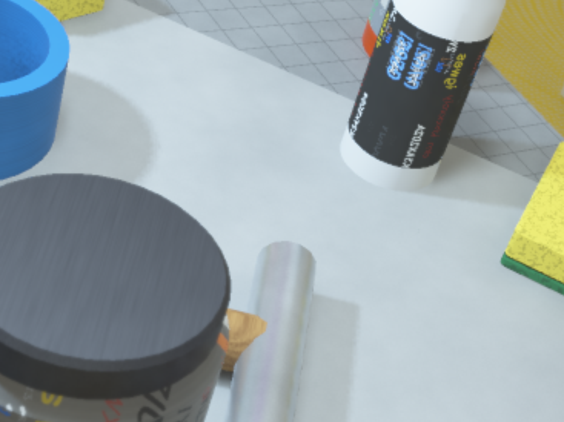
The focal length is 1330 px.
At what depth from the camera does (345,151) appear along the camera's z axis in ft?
2.244

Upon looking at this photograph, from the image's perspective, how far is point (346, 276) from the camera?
0.617m

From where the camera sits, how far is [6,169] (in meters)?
0.607

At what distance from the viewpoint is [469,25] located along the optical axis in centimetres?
61.5

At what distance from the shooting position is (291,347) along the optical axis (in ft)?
1.763
